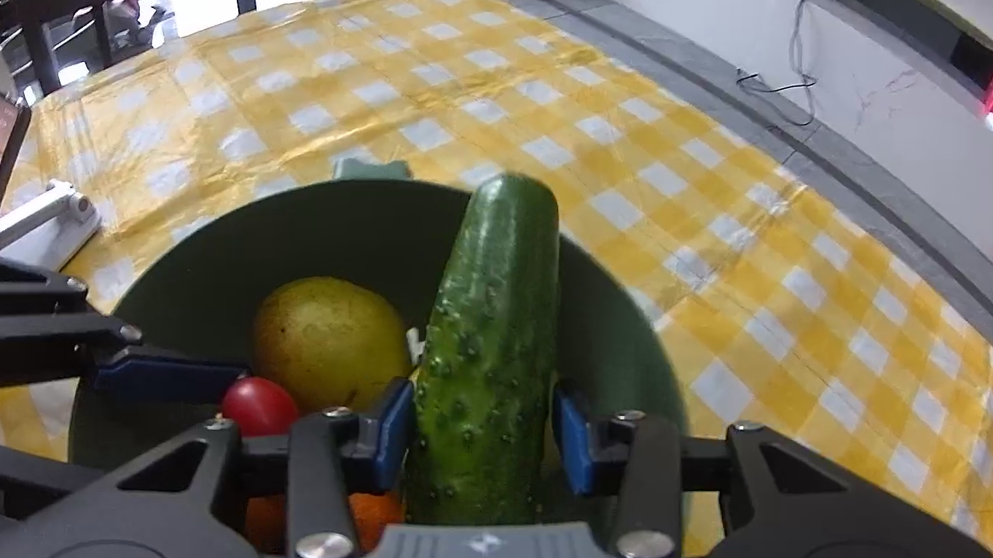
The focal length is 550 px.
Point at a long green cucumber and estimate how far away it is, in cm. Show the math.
Pixel: (488, 363)
Edges: (425, 343), (554, 358)
Size in pixels = √((554 - 425)² + (358 - 343)²) = 130 px
Actual size ≈ 3.2 cm
Distance = focal length · actual size / size in pixels = 550 · 3.2 / 130 = 13.5 cm
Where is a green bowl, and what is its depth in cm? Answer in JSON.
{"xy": [367, 232], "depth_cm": 22.2}
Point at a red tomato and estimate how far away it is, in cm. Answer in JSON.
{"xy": [258, 406], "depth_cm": 15.6}
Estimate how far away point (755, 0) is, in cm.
131.2
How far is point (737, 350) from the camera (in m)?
0.281
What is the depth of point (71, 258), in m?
0.267
